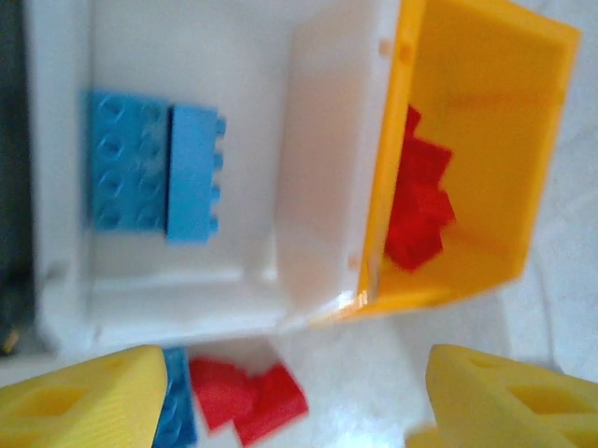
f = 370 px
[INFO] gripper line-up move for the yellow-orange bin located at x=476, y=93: Right: 11.9 cm, up: 4.6 cm
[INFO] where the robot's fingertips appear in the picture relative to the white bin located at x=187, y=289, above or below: Below
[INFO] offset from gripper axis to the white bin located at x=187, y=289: Left: 6.0 cm, down: 5.1 cm
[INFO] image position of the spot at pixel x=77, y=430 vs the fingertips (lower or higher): Lower
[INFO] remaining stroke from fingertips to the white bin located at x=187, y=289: 10.2 cm
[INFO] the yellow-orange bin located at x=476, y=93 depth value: 23.7 cm
